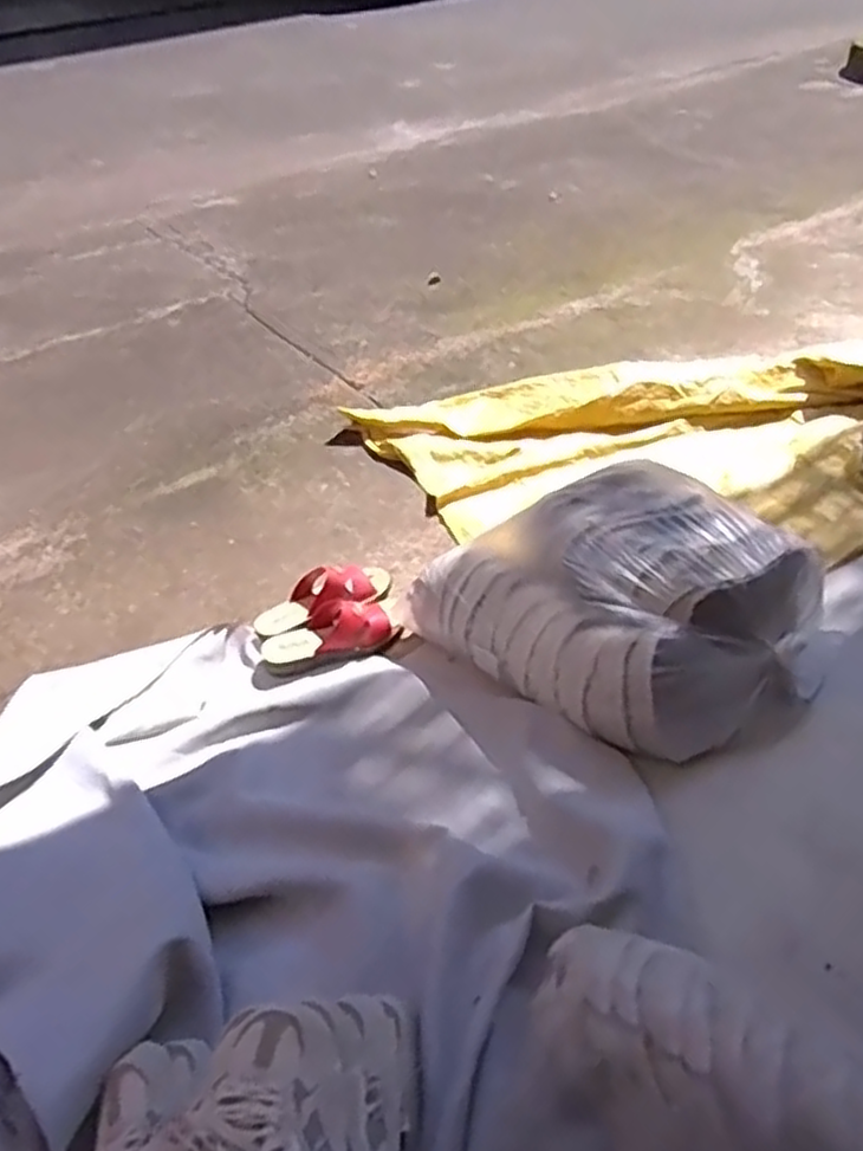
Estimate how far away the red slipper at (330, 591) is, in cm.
136.0
